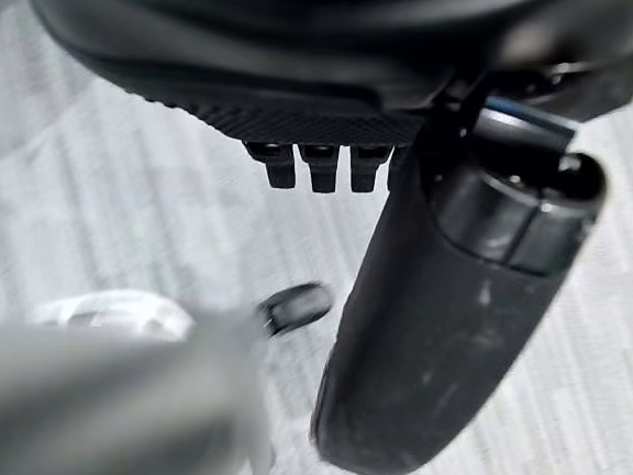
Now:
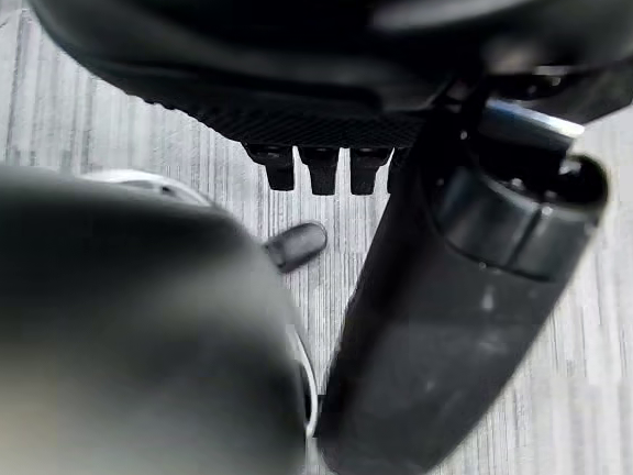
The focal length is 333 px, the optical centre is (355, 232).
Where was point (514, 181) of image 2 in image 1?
on the gripper
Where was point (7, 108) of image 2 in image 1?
[82, 247]
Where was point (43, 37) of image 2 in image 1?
[87, 165]
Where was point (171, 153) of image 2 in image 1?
[256, 238]
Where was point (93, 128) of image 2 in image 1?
[175, 238]
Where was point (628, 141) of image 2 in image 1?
out of view
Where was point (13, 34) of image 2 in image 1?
[55, 171]
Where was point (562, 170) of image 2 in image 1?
on the gripper
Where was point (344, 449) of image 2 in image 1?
on the gripper
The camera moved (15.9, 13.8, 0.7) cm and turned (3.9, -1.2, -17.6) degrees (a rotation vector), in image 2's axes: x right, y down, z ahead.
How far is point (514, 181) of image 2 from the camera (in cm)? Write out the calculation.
Same point in image 1: it moves with the camera, so can't triangulate
Estimated depth ≈ 4.8 cm
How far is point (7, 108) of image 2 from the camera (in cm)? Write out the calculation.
Same point in image 1: (82, 247)
Lens distortion: too large to triangulate
Estimated depth ≈ 55.8 cm
